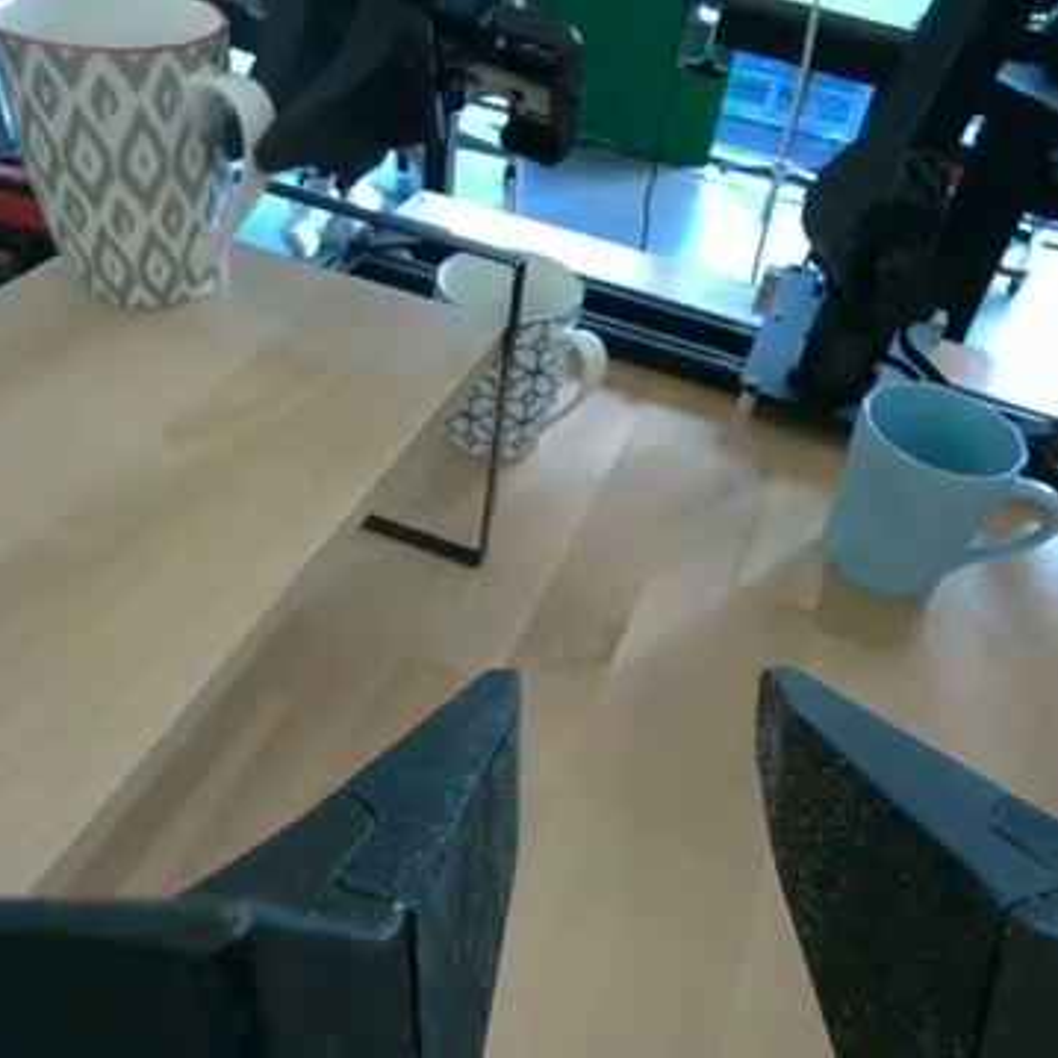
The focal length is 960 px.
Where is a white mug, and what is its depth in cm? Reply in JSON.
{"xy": [116, 81], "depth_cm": 33.2}
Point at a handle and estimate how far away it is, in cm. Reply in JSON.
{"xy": [1027, 493], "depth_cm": 50.5}
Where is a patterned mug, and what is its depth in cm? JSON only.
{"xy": [555, 337], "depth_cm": 53.6}
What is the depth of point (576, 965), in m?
0.372
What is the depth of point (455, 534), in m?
0.544
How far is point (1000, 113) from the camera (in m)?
0.911
